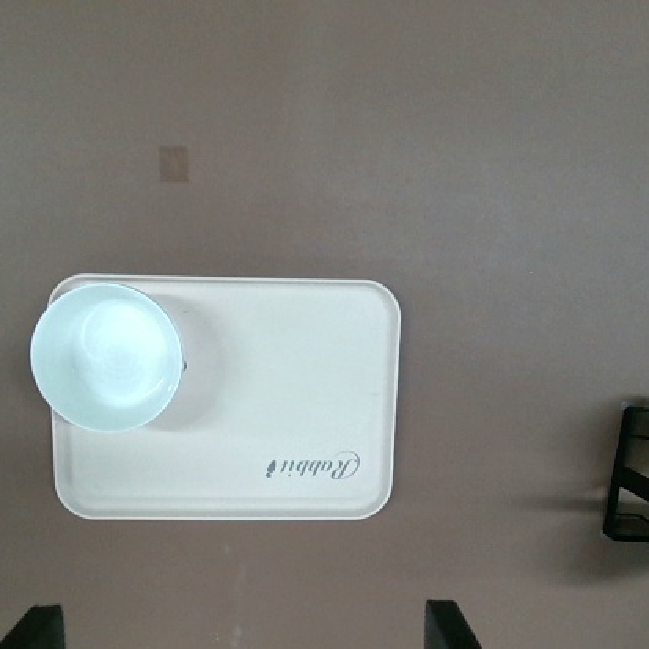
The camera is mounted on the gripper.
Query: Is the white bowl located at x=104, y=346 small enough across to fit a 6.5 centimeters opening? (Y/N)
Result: N
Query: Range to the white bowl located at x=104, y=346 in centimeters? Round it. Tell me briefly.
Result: 52 centimeters from the camera.
